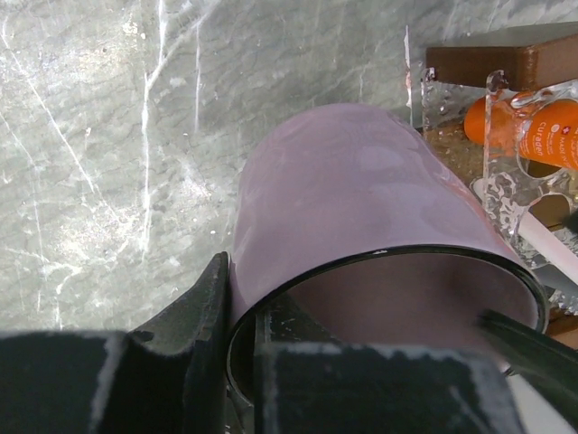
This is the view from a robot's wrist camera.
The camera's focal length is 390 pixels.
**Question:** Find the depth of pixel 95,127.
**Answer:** 22.0 centimeters

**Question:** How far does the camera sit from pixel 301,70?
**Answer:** 23.9 centimeters

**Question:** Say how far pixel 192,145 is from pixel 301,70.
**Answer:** 8.1 centimeters

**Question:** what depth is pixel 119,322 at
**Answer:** 27.3 centimeters

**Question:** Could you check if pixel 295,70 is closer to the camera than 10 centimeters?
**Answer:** no

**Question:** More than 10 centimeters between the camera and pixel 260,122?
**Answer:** yes

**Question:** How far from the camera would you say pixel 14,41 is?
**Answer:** 19.4 centimeters

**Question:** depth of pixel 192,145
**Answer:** 23.9 centimeters

